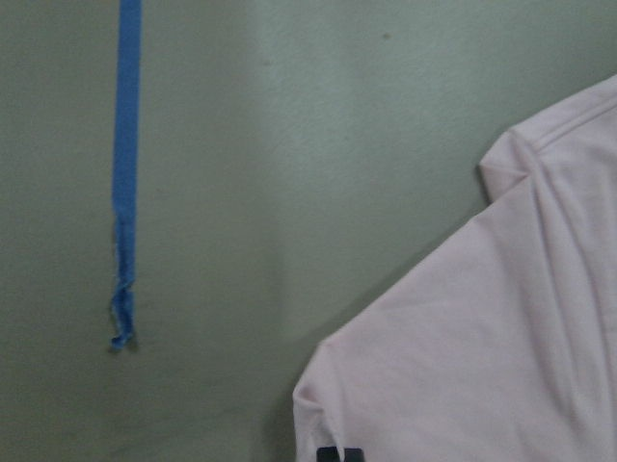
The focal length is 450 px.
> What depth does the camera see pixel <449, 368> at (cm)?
20.4 centimeters.
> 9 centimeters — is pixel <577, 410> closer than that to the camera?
No
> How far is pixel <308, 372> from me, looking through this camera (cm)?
About 18.8 centimeters.
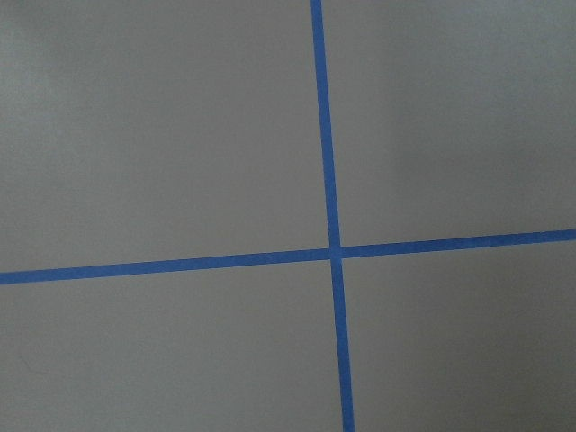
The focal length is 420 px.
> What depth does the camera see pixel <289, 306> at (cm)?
36.8 centimeters.
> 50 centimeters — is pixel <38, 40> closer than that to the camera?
Yes
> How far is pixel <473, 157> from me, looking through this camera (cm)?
About 38.0 centimeters.
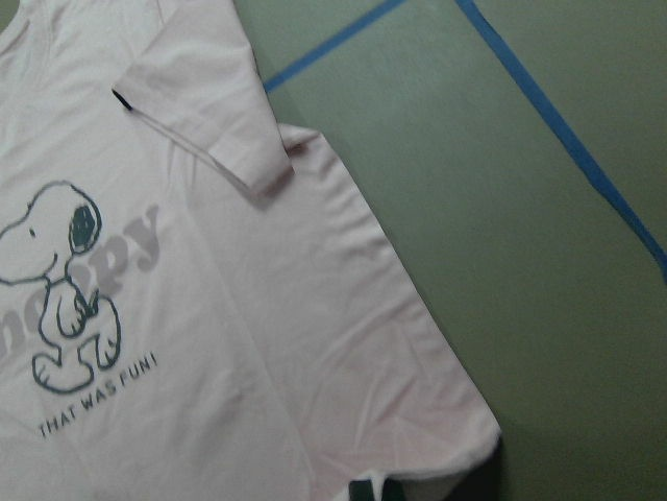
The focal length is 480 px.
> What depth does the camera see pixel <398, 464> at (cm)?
28.9 centimeters.
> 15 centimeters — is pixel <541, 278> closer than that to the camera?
No
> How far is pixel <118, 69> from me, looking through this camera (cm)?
About 41.6 centimeters.
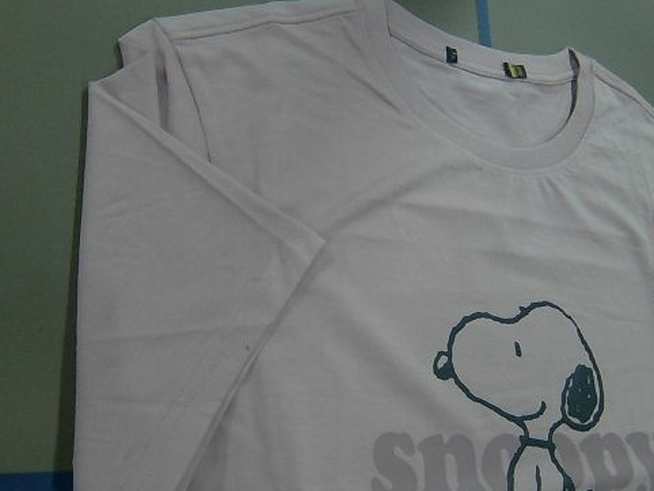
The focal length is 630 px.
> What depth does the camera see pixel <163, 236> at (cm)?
30.8 centimeters.
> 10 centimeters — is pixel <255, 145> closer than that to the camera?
No
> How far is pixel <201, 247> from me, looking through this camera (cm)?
About 31.4 centimeters.
